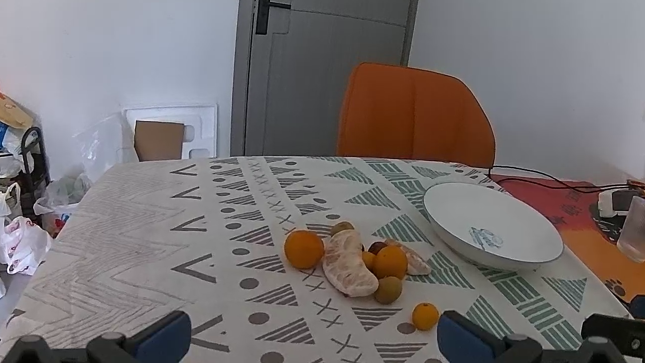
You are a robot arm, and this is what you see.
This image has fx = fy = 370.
[request] Let's figure out how wide the orange fruit at (304, 249) is.
A. 1.5 cm B. 4.0 cm C. 2.4 cm D. 0.9 cm
[reply] B.
[request] how far away is the orange fruit at (304, 249) from the camera in this shot
A. 201.4 cm B. 65.2 cm C. 37.1 cm D. 114.6 cm
[reply] C.
[request] From where this photo was taken, how far away is the plate at (488, 226)?
A. 78.5 cm B. 50.1 cm
[reply] B.
